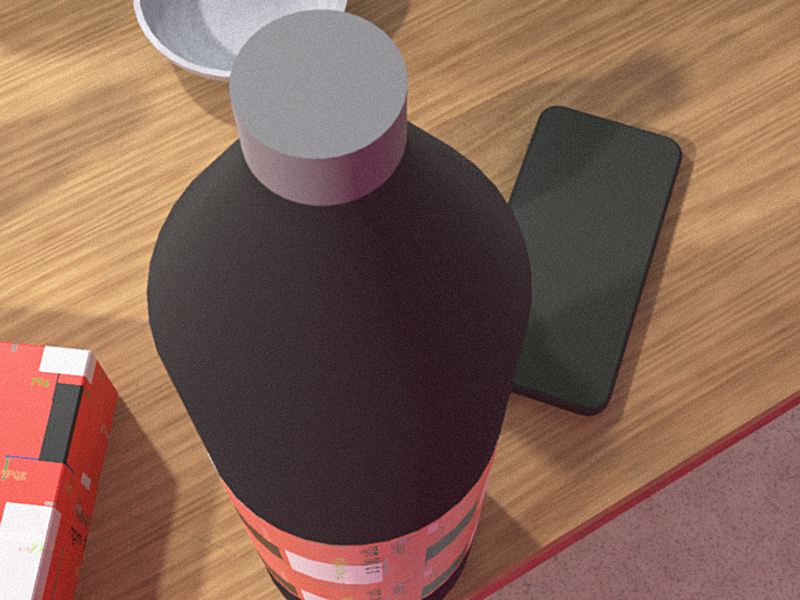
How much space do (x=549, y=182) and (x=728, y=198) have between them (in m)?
0.08

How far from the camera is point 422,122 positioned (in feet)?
1.84

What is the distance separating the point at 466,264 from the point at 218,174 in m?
0.05

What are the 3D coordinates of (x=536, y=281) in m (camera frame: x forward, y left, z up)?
(0.519, -0.060, 0.008)

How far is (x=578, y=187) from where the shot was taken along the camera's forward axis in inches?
21.17

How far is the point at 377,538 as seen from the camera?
1.048ft

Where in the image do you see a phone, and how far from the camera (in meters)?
[587,249], 0.525 meters

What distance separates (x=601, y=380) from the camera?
50.0 cm

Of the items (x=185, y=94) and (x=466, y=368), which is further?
(x=185, y=94)

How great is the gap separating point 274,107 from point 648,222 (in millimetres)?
358

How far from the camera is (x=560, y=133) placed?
1.803ft

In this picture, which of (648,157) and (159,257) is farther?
(648,157)

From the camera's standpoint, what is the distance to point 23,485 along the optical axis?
1.435 feet

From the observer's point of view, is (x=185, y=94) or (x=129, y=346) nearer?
(x=129, y=346)

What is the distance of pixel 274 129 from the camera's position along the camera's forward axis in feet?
0.64

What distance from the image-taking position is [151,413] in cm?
50.2

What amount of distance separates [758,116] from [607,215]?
0.317 ft

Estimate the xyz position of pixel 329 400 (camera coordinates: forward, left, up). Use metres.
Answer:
(0.242, 0.014, -0.020)
